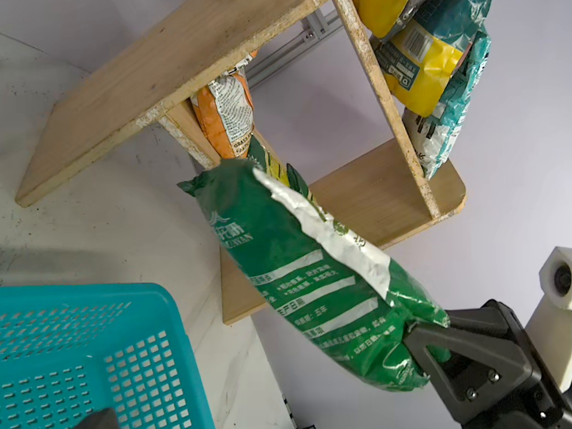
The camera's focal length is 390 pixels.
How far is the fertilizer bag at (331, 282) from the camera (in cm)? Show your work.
True size ≈ 17.0 cm
Edge pixels: (203, 172), (404, 346)
Apparent size = √((404 - 203)² + (346 - 172)²) = 266 px
Depth = focal length · true size / apparent size = 390 · 17.0 / 266 = 24.9 cm
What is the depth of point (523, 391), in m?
0.274
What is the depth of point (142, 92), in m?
0.430
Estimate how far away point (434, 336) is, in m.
0.267
